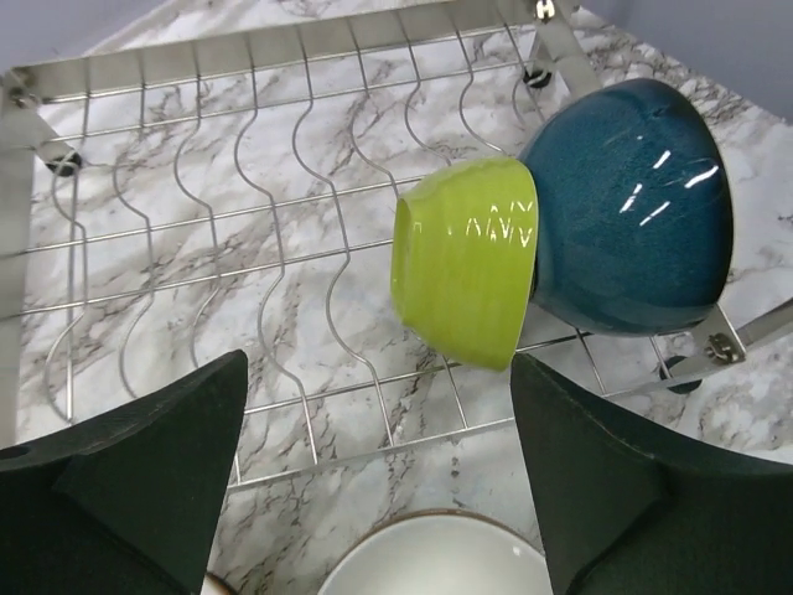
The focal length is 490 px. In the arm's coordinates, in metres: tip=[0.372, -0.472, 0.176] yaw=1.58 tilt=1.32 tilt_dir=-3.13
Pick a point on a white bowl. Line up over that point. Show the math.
White bowl: pixel (439, 552)
Where the gripper would land: (388, 447)
Offset right in the image ≈ 0.025 m
Offset up in the image ≈ -0.054 m
Image right, in the arm's axes = (cos(yaw), sin(yaw)) = (cos(1.58), sin(1.58)) = (-0.009, 1.000)
Image up, in the arm's axes = (-sin(yaw), cos(yaw)) = (-1.000, -0.009)
Move = offset right * image right + offset up * image up = 0.025 * (-0.009, 1.000) + (-0.054) * (-1.000, -0.009) = (0.054, 0.025) m
Goal = tip + move = (0.372, -0.472) + (0.054, 0.025) = (0.426, -0.447) m
Distance to move = sqrt(0.054^2 + 0.025^2) = 0.060 m
Lined up before the move (within 0.02 m)? 0.060 >= 0.02, so no
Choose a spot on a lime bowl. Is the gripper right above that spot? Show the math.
Lime bowl: pixel (464, 253)
Where the gripper would land: (388, 447)
Offset right in the image ≈ 0.033 m
Offset up in the image ≈ 0.057 m
Image right, in the arm's axes = (cos(yaw), sin(yaw)) = (cos(1.58), sin(1.58)) = (-0.009, 1.000)
Image up, in the arm's axes = (-sin(yaw), cos(yaw)) = (-1.000, -0.009)
Move = offset right * image right + offset up * image up = 0.033 * (-0.009, 1.000) + 0.057 * (-1.000, -0.009) = (-0.057, 0.032) m
Goal = tip + move = (0.372, -0.472) + (-0.057, 0.032) = (0.315, -0.440) m
Distance to move = sqrt((-0.057)^2 + 0.032^2) = 0.065 m
Lined up (within 0.02 m)? 0.065 >= 0.02, so no
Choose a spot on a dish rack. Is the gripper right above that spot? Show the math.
Dish rack: pixel (175, 81)
Where the gripper would land: (388, 447)
Offset right in the image ≈ -0.155 m
Offset up in the image ≈ 0.245 m
Image right, in the arm's axes = (cos(yaw), sin(yaw)) = (cos(1.58), sin(1.58)) = (-0.009, 1.000)
Image up, in the arm's axes = (-sin(yaw), cos(yaw)) = (-1.000, -0.009)
Move = offset right * image right + offset up * image up = -0.155 * (-0.009, 1.000) + 0.245 * (-1.000, -0.009) = (-0.244, -0.157) m
Goal = tip + move = (0.372, -0.472) + (-0.244, -0.157) = (0.128, -0.629) m
Distance to move = sqrt((-0.244)^2 + (-0.157)^2) = 0.290 m
Lined up (within 0.02 m)? 0.290 >= 0.02, so no
